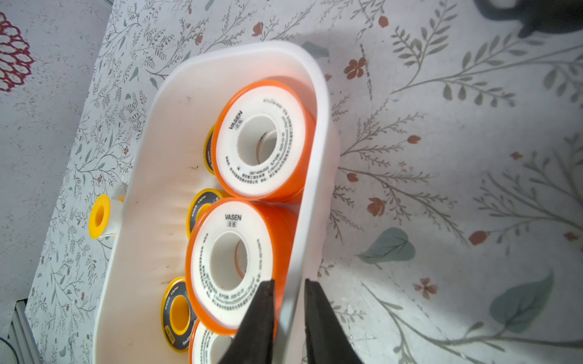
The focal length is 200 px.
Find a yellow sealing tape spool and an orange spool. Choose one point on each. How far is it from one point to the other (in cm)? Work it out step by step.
Yellow sealing tape spool: at (179, 317), depth: about 18.2 cm
Orange spool: at (260, 104), depth: about 13.1 cm
Difference across the image: about 18.0 cm
Depth difference = 18.2 - 13.1 = 5.1 cm
Total distance = sqrt(difference across the image^2 + depth difference^2) = sqrt(18.0^2 + 5.1^2) = 18.7 cm
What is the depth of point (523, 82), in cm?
11.1
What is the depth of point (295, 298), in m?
0.084
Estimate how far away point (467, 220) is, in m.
0.113
